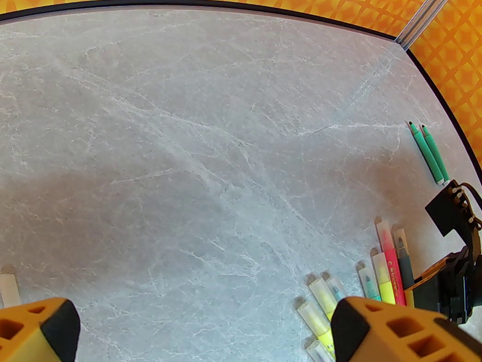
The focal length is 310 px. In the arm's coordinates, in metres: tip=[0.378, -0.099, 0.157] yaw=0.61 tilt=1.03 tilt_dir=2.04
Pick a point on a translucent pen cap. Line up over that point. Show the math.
Translucent pen cap: at (317, 350)
Spot straight below the gripper: (140, 317)
Gap right in the picture ≈ 0.158 m
Gap up in the picture ≈ -0.043 m
Picture right, in the arm's axes = (cos(yaw), sin(yaw)) = (cos(0.61), sin(0.61)) = (0.820, 0.573)
Picture up, in the arm's axes = (-sin(yaw), cos(yaw)) = (-0.573, 0.820)
Move = gap right × picture right + gap up × picture up = 0.158 × (0.820, 0.573) + (-0.043) × (-0.573, 0.820) = (0.154, 0.055) m
Goal = tip + move = (0.378, -0.099) + (0.154, 0.055) = (0.532, -0.044) m
Distance to move = √(0.154² + 0.055²) = 0.164 m
Already lined up (within 0.02 m)? 0.164 ≥ 0.02, so no
